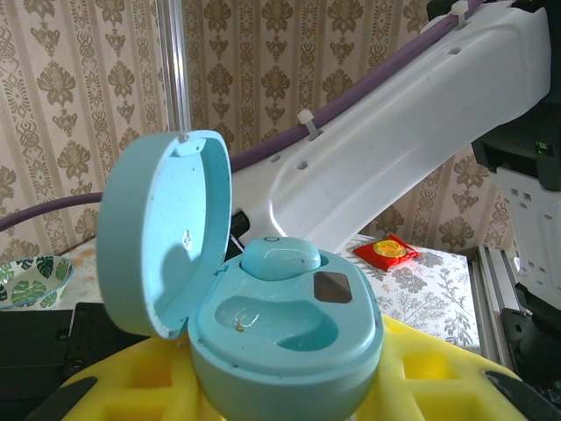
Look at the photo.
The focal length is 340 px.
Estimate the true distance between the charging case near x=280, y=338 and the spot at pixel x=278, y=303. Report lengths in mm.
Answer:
approx. 10 millimetres
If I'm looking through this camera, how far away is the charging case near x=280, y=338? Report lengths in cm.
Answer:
approx. 7.0 centimetres
